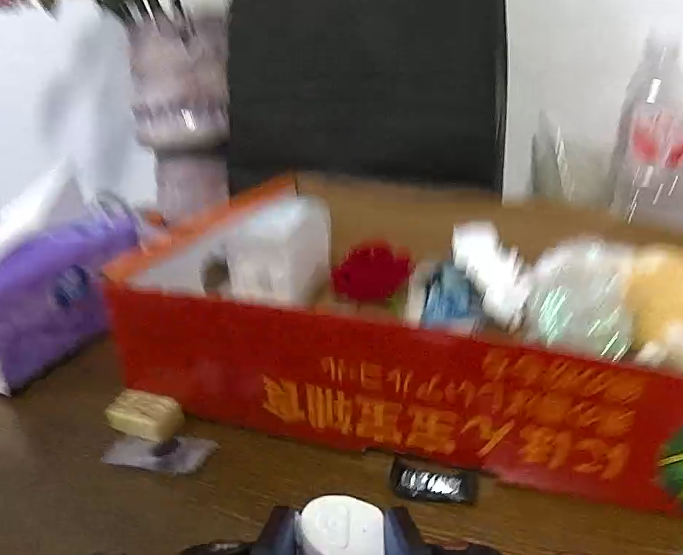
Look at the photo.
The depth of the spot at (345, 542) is one hundred twenty millimetres.
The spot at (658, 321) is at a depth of two hundred seventy-seven millimetres.
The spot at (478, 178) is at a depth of four hundred fifty-one millimetres.
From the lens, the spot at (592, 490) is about one hundred ninety-eight millimetres away.
